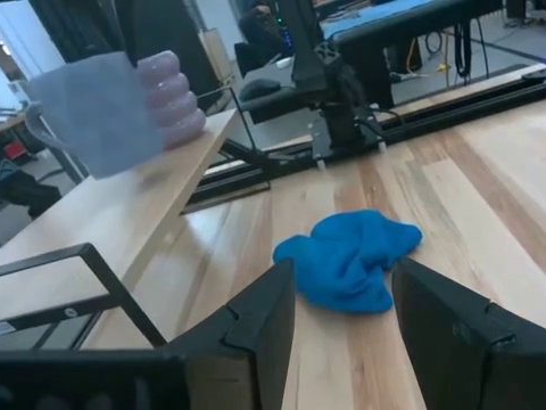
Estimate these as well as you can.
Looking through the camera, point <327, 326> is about 34 cm away.
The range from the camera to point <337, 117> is 62 cm.
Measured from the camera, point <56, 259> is 23 cm away.
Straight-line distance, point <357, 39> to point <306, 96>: 42 cm.
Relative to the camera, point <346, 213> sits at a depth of 47 cm.
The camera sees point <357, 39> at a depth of 91 cm.
